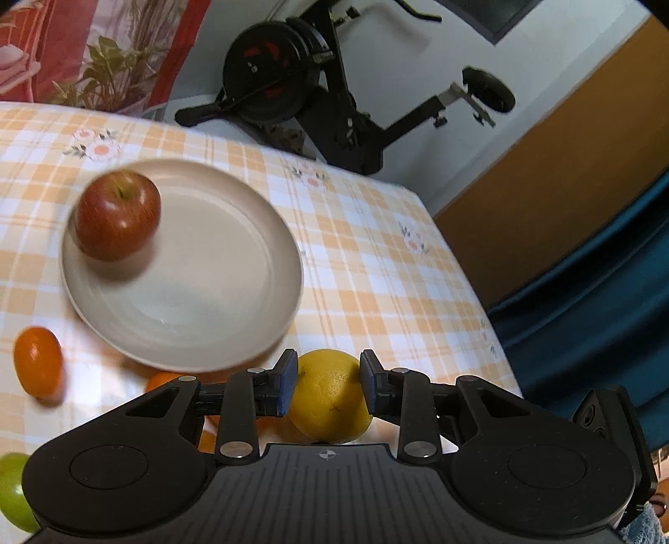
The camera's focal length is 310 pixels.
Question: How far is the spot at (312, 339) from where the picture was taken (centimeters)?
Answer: The camera is 26.0 centimeters from the spot at (312, 339).

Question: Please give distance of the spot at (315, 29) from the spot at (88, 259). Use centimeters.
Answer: Roughly 116.7 centimeters.

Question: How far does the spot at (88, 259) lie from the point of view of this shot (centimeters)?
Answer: Its depth is about 17.3 centimeters.

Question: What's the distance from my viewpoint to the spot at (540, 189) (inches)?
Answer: 24.4 inches, roughly.

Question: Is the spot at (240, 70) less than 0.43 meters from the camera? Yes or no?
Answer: no

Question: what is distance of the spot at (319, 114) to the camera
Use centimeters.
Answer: 107.3 centimeters from the camera.

